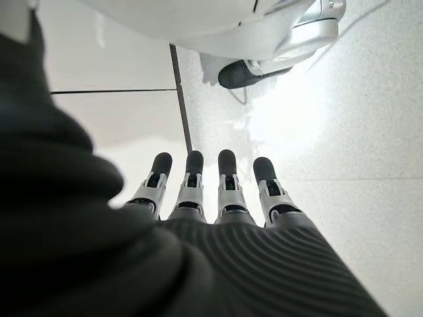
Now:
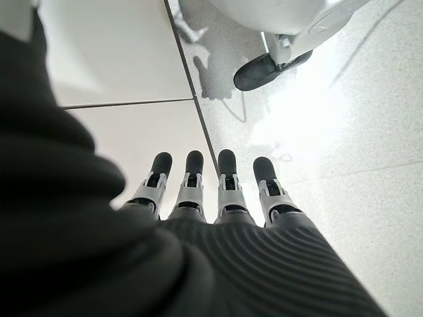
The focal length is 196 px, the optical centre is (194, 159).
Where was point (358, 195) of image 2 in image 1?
[311, 197]
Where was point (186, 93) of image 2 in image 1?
[169, 83]
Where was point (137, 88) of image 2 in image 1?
[120, 76]
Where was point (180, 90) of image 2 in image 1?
[164, 79]
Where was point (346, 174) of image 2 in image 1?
[304, 178]
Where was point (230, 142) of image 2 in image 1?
[208, 135]
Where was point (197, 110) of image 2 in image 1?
[179, 101]
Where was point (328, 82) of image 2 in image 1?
[303, 94]
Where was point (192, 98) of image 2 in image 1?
[175, 88]
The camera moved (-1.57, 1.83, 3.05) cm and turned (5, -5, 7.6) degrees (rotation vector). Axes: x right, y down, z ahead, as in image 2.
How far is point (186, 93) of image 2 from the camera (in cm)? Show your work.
Same point in image 1: (169, 83)
Lens distortion: small
Without the rotation = (169, 83) rotated by (-5, 5, -7.6) degrees = (178, 105)
Disparity in y = 105 - 93 = 12 px
Pixels from centre = 105 - 159 = -54 px
Depth = (focal length * move down - pixels from centre * move ahead) / disparity = (196 * 1.83 - (-54) * 3.05) / 12 = (358.68 - (-164.7)) / 12 = 523.38 / 12 = 43.6 cm
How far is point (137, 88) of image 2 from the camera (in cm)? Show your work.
Same point in image 1: (120, 76)
Lens distortion: small
Without the rotation = (120, 76) rotated by (-5, 5, -7.6) degrees = (132, 106)
Disparity in y = 106 - 88 = 18 px
Pixels from centre = 106 - 159 = -53 px
Depth = (focal length * move down - pixels from centre * move ahead) / disparity = (196 * 1.83 - (-53) * 3.05) / 18 = (358.68 - (-161.65)) / 18 = 520.33 / 18 = 28.9 cm
